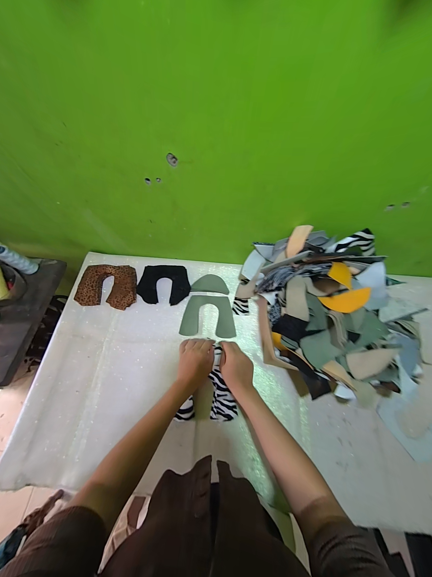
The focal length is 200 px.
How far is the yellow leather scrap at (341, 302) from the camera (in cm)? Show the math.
Opposite edges: (320, 302), (370, 290)
Actual size ≈ 11.7 cm
Size in pixels = √((370 - 320)² + (302 - 290)²) = 51 px
Distance = focal length · actual size / size in pixels = 200 · 11.7 / 51 = 45.9 cm
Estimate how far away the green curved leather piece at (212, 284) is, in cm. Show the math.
Opposite edges: (191, 286), (228, 290)
Actual size ≈ 12.0 cm
Size in pixels = √((228 - 191)² + (290 - 286)²) = 37 px
Distance = focal length · actual size / size in pixels = 200 · 12.0 / 37 = 64.9 cm
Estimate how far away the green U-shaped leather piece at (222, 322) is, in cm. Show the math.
Opposite edges: (179, 330), (235, 330)
Actual size ≈ 17.1 cm
Size in pixels = 235 - 179 = 56 px
Distance = focal length · actual size / size in pixels = 200 · 17.1 / 56 = 61.1 cm
